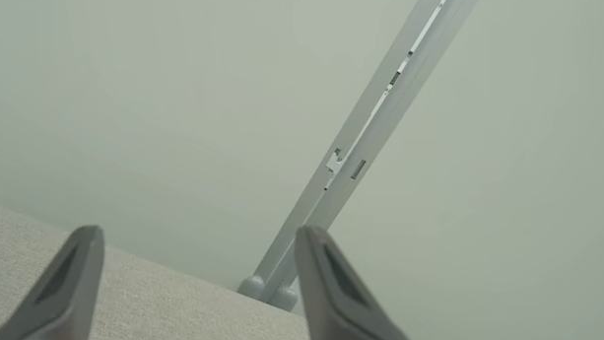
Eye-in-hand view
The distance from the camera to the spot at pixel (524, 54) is 0.832 meters.
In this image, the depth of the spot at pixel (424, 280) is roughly 0.941 meters.
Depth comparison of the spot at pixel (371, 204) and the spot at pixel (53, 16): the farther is the spot at pixel (371, 204).
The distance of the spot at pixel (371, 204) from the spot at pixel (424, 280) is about 0.196 meters.
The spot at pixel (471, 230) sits 0.926 meters from the camera.
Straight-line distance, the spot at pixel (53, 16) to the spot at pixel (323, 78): 0.397 meters.
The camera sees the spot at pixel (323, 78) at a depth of 0.761 meters.
